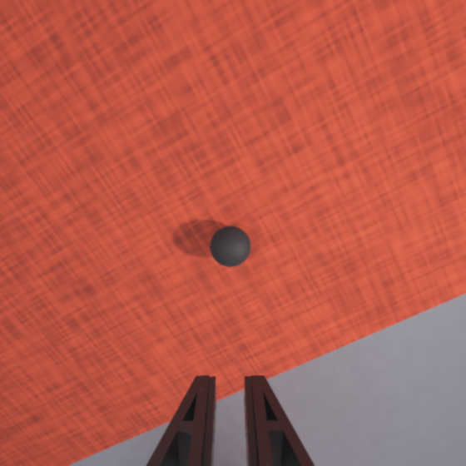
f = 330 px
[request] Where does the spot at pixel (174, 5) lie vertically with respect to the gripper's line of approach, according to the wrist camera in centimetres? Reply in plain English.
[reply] In tool coordinates, the vertical delta from the gripper's pointing axis to the spot at pixel (174, 5) is 18.8 centimeters up.
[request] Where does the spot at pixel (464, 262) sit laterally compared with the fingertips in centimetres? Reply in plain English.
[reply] In the left-right direction, the spot at pixel (464, 262) is displaced from the claw by 24.4 centimeters right.
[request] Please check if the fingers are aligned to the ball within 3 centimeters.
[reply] yes
